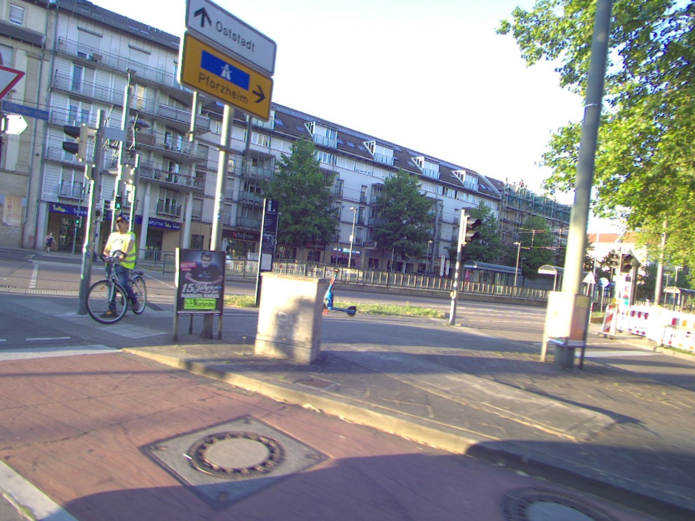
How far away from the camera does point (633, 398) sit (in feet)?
18.7

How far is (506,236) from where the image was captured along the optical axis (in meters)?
75.5

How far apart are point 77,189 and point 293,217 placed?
19026 millimetres

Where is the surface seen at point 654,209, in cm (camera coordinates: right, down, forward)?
(1305, -210, 1822)

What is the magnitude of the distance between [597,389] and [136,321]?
7.22 metres

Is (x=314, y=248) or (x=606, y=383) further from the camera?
(x=314, y=248)

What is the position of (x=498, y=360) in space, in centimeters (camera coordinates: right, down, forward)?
(250, 160, 706)

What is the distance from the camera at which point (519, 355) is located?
792 cm

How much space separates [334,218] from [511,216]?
38.0 meters

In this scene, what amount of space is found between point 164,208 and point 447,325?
35810 mm

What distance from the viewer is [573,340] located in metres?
7.27

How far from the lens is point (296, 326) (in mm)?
5324

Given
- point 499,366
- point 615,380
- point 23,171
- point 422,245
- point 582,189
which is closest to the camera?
point 499,366

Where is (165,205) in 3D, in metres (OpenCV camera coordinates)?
(-17.43, -5.05, 41.28)

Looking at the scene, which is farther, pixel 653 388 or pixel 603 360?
pixel 603 360

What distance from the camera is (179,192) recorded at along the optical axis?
43.2 metres

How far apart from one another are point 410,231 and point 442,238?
1598cm

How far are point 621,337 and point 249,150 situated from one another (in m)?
16.5

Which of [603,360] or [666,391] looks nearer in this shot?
[666,391]

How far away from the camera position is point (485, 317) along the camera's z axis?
1814 centimetres

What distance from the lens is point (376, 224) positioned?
187 feet

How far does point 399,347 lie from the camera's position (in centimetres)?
688

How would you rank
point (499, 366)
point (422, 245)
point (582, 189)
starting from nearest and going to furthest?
1. point (499, 366)
2. point (582, 189)
3. point (422, 245)
